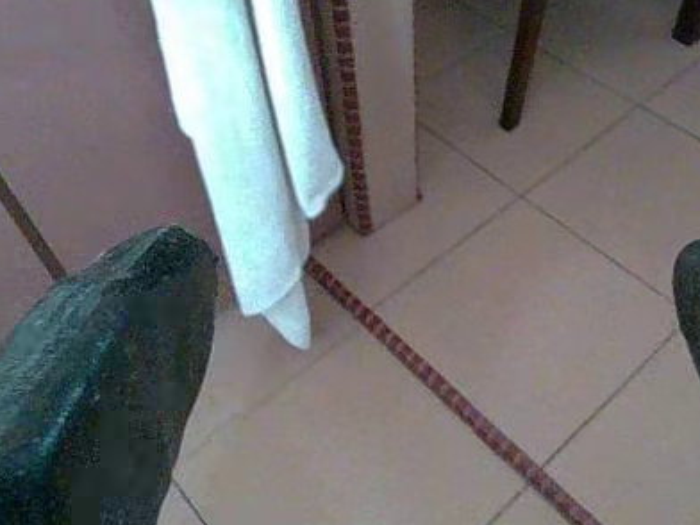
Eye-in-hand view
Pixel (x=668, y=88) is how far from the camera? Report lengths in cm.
112 cm

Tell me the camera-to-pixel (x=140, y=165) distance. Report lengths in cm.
72 cm

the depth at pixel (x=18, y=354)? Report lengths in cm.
7 cm

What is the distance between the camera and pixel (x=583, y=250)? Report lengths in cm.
96 cm

